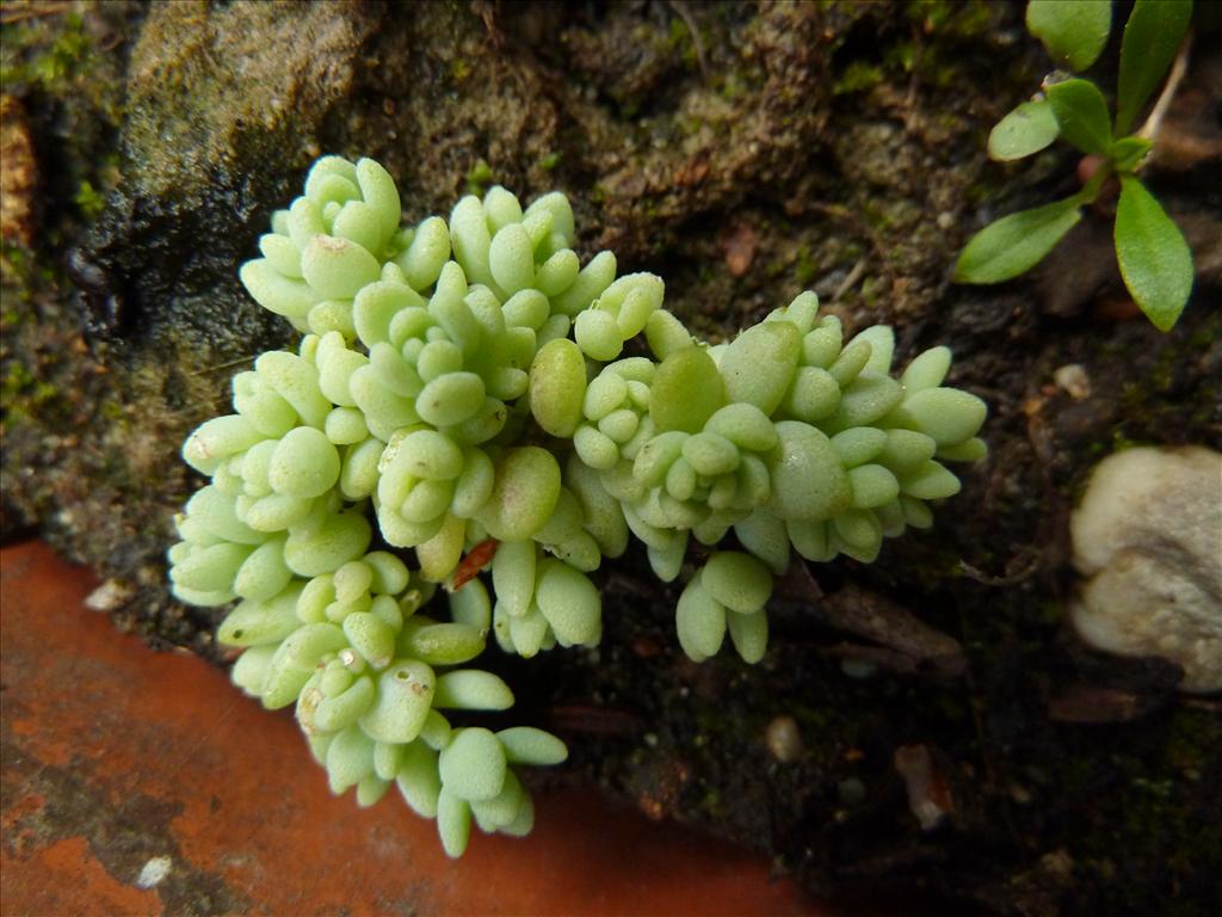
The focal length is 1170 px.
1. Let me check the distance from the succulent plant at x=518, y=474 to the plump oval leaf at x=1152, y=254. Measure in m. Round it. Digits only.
0.04
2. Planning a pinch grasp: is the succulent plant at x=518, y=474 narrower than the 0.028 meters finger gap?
nope
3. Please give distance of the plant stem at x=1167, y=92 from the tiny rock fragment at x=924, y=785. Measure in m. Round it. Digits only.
0.05
